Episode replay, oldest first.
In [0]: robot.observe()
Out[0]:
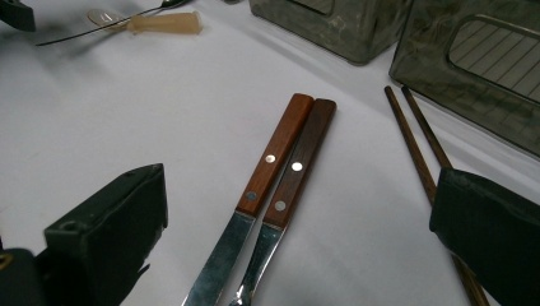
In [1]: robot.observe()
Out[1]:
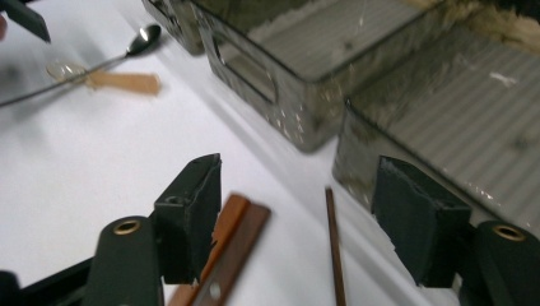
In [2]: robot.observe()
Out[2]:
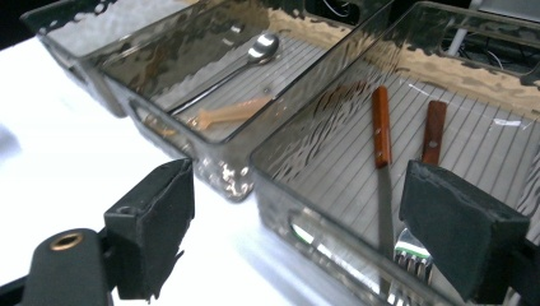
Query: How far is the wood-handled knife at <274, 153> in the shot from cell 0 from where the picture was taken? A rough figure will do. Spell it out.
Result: One hundred seventy millimetres.
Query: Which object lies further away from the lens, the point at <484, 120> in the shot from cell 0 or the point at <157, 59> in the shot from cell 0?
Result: The point at <157, 59> in the shot from cell 0.
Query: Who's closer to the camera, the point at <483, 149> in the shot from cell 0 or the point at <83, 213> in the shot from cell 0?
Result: The point at <83, 213> in the shot from cell 0.
